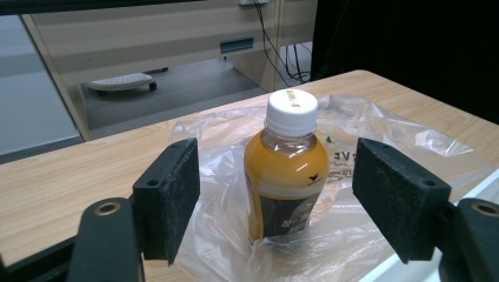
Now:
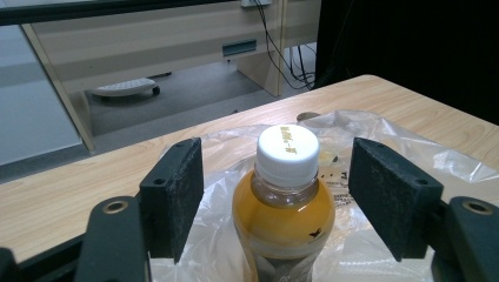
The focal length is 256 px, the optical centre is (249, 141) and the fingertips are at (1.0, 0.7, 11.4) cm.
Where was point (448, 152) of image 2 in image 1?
[429, 131]
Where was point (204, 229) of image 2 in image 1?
[216, 186]
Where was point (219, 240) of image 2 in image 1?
[229, 196]
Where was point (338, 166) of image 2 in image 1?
[331, 146]
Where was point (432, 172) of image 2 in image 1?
[414, 150]
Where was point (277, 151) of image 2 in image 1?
[284, 106]
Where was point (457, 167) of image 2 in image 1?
[435, 144]
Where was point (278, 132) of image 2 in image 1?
[284, 94]
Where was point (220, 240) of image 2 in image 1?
[229, 197]
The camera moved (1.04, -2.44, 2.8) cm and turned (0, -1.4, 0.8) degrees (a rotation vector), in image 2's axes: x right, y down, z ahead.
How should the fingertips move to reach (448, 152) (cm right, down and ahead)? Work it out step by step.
In image 1: (429, 131)
Lens distortion: small
Corrected for the turn = (429, 131) rotated by (0, 1.4, -0.8) degrees = (438, 128)
Shift in y = 128 − 152 = -24 px
Pixels from centre = 128 − 141 = -13 px
Depth = (focal length × move down − pixels from centre × move ahead) ÷ shift = (256 × (-2.44) − (-13) × 2.8) ÷ (-24) = (-624.64 − (-36.4)) ÷ (-24) = -588.24 ÷ (-24) = 24.5 cm
Right of the camera ≈ 19.3 cm
Down from the camera ≈ 1.1 cm
Offset = (right, down, depth) − fingertips = (19.3, 1.1, 24.5) − (1.0, 0.7, 11.4) = (18.3, 0.4, 13.1) cm
Is that point where the fingertips would close? no
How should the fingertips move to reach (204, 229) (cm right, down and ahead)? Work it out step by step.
In image 1: (216, 186)
Lens distortion: small
Corrected for the turn = (216, 186) rotated by (0, 1.4, -0.8) degrees = (223, 186)
Shift in y = 186 − 229 = -43 px
Pixels from centre = 186 − 141 = 45 px
Depth = (focal length × move down − pixels from centre × move ahead) ÷ shift = (256 × (-2.44) − 45 × 2.8) ÷ (-43) = (-624.64 − 126) ÷ (-43) = -750.64 ÷ (-43) = 17.5 cm
Right of the camera = (x − centre x) × depth ÷ focal length = (204 − 249) × 17.5 ÷ 256 = -3.1 cm
Down from the camera = (y − centre y) × depth ÷ focal length = (229 − 141) × 17.5 ÷ 256 = 6.0 cm
Offset = (right, down, depth) − fingertips = (-3.1, 6.0, 17.5) − (1.0, 0.7, 11.4) = (-4.1, 5.3, 6.1) cm
Is that point where the fingertips would close? no
